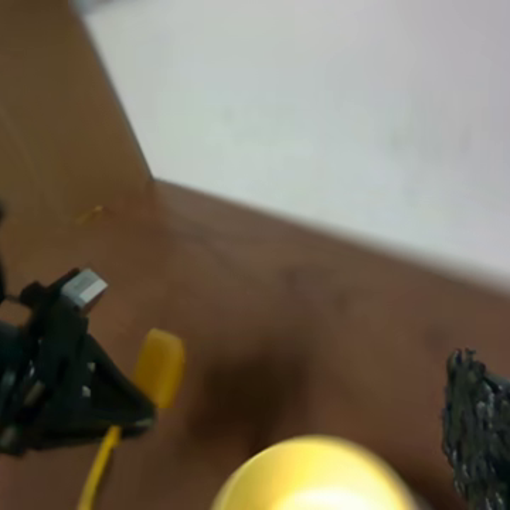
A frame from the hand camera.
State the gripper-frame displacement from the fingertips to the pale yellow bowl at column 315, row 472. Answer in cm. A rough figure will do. 8 cm right, 19 cm down and 14 cm forward to get there.
